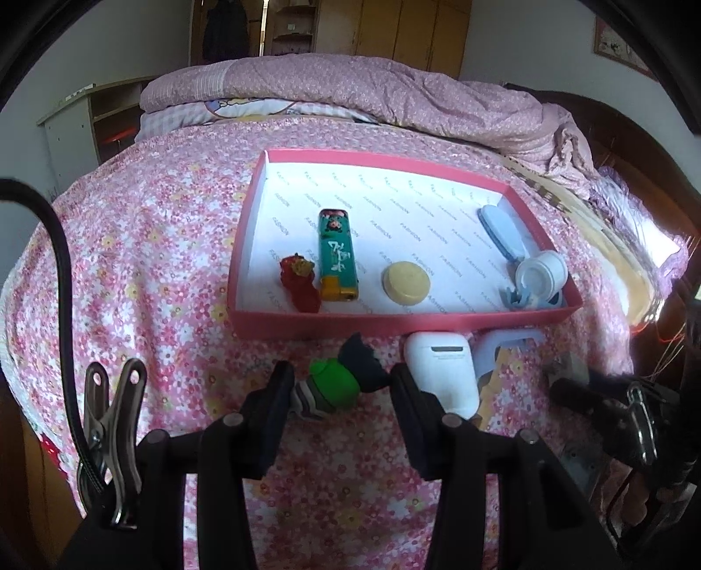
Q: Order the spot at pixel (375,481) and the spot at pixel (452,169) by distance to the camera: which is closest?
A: The spot at pixel (375,481).
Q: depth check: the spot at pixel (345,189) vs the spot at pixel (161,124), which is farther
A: The spot at pixel (161,124).
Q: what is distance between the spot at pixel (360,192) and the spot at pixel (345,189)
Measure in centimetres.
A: 1.4 cm.
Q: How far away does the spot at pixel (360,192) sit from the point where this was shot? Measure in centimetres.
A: 23.8 cm.
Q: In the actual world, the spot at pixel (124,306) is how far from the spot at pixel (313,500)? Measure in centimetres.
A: 15.3 cm.
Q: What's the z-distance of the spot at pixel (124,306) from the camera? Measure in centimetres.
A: 12.5 cm.
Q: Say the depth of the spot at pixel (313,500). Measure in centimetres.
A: 10.4 cm.
